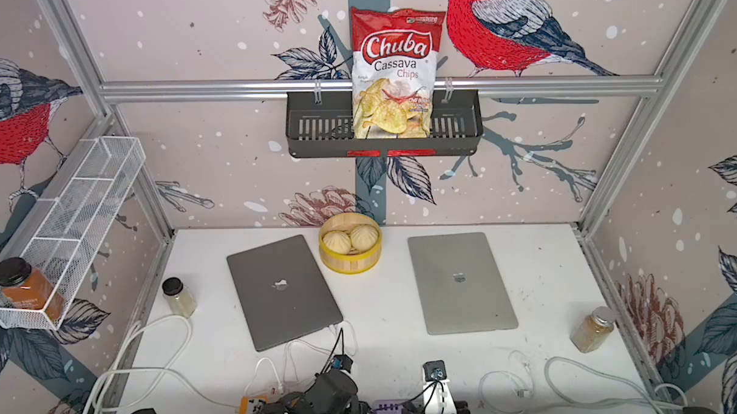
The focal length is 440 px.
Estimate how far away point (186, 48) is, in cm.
90.3
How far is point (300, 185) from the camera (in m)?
1.18
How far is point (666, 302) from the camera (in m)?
0.97
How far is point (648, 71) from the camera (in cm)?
95.2
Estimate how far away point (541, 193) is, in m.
1.22
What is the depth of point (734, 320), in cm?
79.8
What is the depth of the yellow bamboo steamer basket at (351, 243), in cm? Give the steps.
Edges: (319, 243), (383, 243)
Actual size ≈ 16.3 cm
Apparent size = 383 − 319 = 64 px
Depth = focal length × actual size ÷ apparent size = 440 × 16.3 ÷ 64 = 112.1 cm
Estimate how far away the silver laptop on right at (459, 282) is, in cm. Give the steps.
Edges: (418, 291), (500, 274)
Actual size ≈ 21.6 cm
Apparent size = √((500 − 418)² + (291 − 274)²) = 84 px
Depth = focal length × actual size ÷ apparent size = 440 × 21.6 ÷ 84 = 113.1 cm
